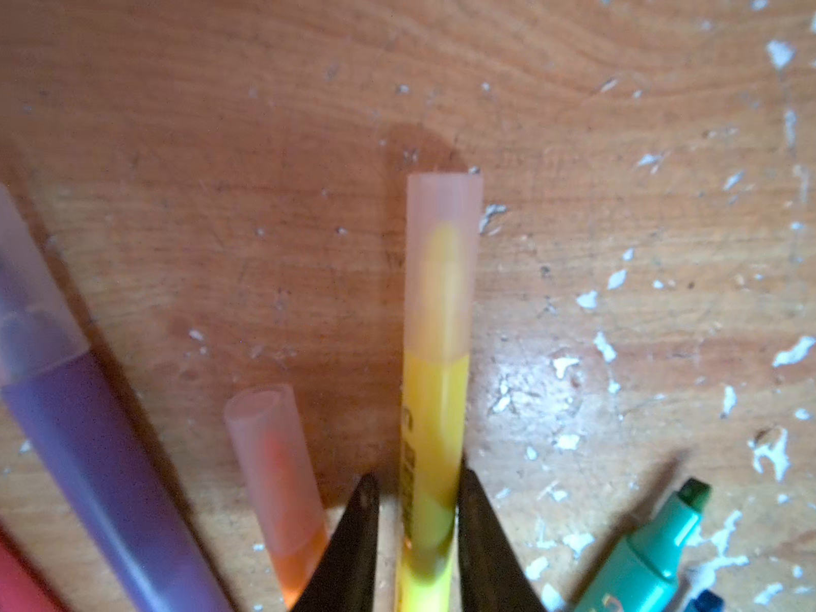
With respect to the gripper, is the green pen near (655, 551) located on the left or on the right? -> right
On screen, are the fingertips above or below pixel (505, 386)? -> Below.
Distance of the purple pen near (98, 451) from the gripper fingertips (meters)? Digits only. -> 0.074
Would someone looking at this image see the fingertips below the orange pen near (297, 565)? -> Nope.
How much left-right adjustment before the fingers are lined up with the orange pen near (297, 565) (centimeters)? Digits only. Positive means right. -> -2.8
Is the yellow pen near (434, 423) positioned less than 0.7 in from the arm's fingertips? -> Nope.
